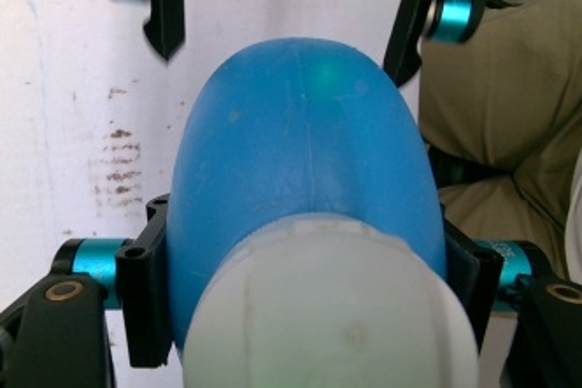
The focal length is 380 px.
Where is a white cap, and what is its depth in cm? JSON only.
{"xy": [330, 337], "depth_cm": 5.5}
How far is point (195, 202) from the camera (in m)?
0.08
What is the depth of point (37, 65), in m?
0.30
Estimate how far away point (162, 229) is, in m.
0.09
